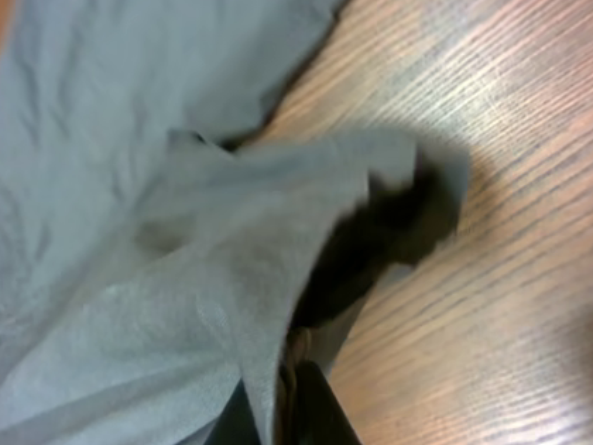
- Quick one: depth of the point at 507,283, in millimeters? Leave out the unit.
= 304
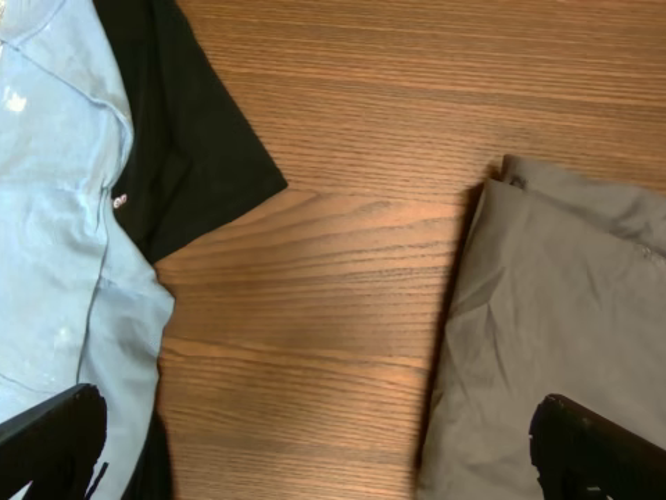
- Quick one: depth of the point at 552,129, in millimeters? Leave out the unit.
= 356
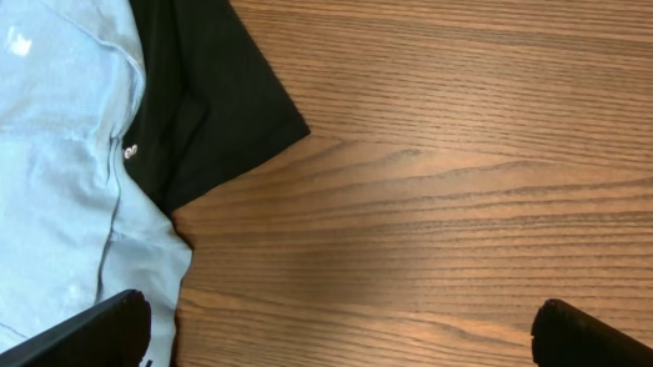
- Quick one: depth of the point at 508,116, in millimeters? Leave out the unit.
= 285
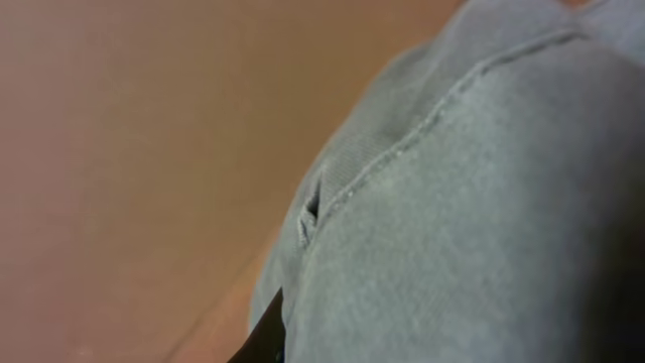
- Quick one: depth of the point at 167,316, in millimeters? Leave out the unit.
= 451
